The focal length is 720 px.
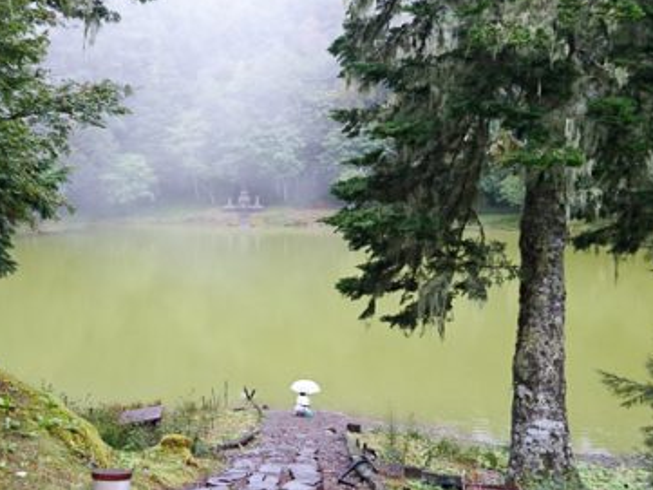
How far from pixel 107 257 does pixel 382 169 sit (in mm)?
30303

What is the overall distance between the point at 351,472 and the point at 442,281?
189cm

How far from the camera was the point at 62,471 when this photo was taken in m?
5.02

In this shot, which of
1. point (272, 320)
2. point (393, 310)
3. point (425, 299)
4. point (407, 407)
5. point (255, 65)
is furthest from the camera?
point (255, 65)

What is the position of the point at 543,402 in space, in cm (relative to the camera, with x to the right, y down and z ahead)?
(188, 139, 661)

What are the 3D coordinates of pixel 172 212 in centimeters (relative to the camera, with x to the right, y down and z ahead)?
(-1375, -289, 6278)

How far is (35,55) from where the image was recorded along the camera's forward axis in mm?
7174

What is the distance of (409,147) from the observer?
661 cm

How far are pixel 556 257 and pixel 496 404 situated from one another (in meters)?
7.02

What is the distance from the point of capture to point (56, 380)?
1260cm

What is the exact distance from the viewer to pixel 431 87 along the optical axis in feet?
20.9

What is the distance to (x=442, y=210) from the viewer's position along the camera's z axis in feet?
21.8

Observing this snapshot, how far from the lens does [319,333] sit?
1788cm

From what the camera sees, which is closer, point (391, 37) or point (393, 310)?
point (391, 37)

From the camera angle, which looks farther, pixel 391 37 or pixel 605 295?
pixel 605 295

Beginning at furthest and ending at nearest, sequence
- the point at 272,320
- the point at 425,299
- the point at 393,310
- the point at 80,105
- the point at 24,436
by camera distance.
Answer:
the point at 393,310, the point at 272,320, the point at 80,105, the point at 425,299, the point at 24,436

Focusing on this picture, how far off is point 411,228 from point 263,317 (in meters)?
13.9

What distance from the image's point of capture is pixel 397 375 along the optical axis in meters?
14.5

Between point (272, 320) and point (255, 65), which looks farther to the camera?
point (255, 65)

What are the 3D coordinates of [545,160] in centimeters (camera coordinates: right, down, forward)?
(152, -60, 531)

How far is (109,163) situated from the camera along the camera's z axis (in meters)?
56.3

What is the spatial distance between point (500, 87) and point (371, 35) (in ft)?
5.12

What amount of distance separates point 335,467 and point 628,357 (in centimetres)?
1046
